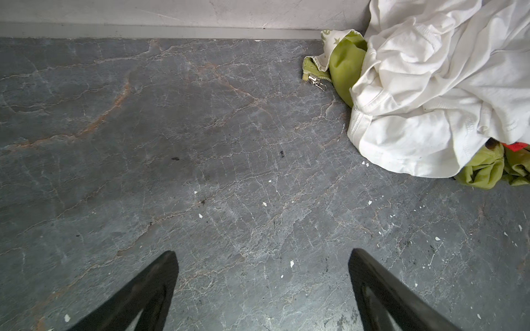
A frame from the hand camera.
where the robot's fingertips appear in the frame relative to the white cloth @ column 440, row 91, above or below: Below
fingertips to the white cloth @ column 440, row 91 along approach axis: 19.5 cm
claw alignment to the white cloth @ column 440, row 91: Right 23.9 cm, up 5.1 cm
